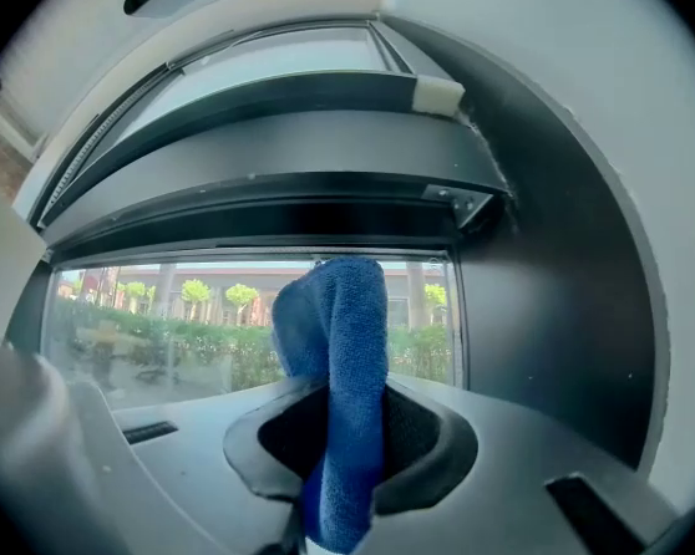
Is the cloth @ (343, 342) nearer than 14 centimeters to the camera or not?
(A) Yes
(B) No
A
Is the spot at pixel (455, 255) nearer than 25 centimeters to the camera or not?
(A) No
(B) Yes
B
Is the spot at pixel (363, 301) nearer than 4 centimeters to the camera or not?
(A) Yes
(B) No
B
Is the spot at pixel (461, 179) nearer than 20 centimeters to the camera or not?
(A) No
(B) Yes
B
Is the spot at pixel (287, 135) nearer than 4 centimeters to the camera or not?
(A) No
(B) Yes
A
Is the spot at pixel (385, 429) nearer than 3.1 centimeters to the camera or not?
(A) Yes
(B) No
B
